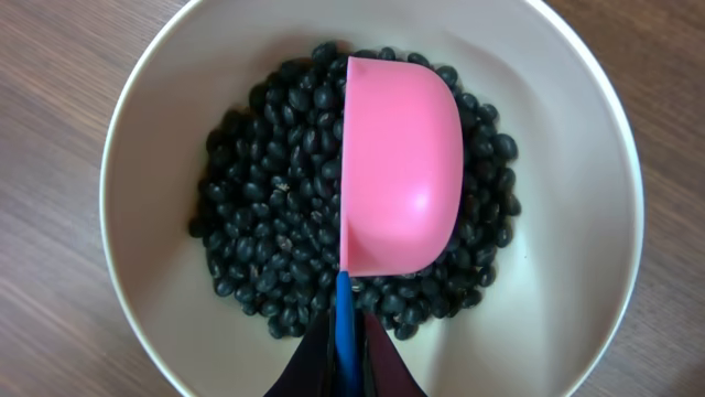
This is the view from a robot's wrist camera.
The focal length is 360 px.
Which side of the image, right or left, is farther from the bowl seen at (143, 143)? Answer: right
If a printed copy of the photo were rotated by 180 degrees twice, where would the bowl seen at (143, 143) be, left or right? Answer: left
